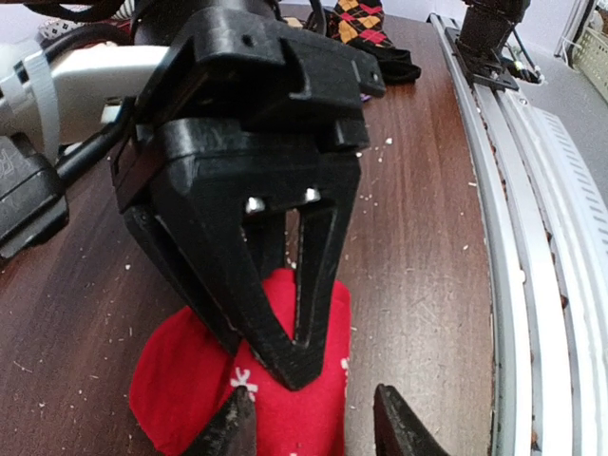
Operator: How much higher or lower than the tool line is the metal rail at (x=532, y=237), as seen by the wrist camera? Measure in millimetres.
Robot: Up by 12 millimetres.
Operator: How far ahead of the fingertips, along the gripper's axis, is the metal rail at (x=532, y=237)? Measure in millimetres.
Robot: 100 millimetres.
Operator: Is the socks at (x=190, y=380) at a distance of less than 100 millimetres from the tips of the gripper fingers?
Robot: Yes.
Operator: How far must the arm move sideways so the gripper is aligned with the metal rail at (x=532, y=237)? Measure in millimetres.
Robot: Right by 142 millimetres.
